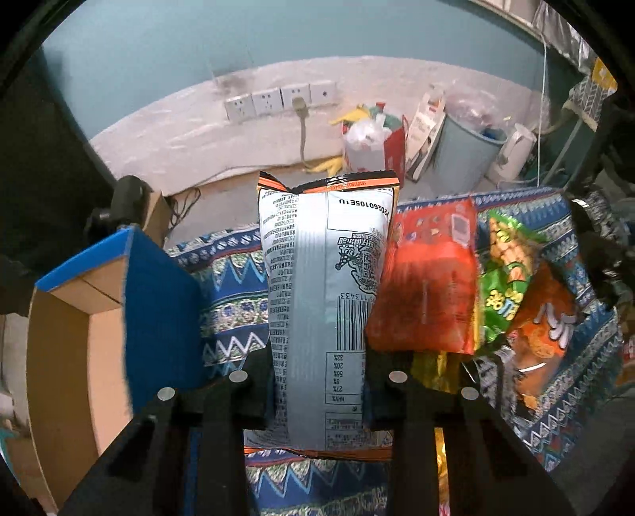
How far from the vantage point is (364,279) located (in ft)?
0.319

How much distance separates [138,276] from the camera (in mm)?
142

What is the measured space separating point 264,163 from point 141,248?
0.741m

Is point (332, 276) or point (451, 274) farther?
point (451, 274)

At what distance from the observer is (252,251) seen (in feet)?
0.810

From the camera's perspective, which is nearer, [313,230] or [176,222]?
[313,230]

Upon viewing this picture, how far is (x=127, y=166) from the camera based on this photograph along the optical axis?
2.020 ft

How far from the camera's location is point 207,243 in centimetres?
25.9

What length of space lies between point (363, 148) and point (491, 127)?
0.440 meters

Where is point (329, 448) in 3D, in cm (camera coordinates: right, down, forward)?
(0.5, 7.1, 7.7)

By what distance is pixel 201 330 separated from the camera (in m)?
0.223

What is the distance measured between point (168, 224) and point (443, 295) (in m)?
0.904

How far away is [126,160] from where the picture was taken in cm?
59.5

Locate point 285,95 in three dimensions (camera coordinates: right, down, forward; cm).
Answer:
(-8.9, -50.6, 58.6)

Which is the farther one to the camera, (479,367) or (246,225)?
(246,225)

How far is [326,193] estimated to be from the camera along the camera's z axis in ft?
0.365

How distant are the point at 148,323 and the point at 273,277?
4.47 inches

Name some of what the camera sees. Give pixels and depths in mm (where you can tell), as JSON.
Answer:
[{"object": "patterned cloth", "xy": [234, 286], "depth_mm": 228}, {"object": "red bag", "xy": [429, 286], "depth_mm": 186}, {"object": "grey bin", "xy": [468, 155], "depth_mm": 616}, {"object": "red-and-white bag", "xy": [373, 147], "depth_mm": 554}, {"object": "open blue cardboard box", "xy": [119, 310]}, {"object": "green bag", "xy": [504, 290], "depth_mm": 193}]
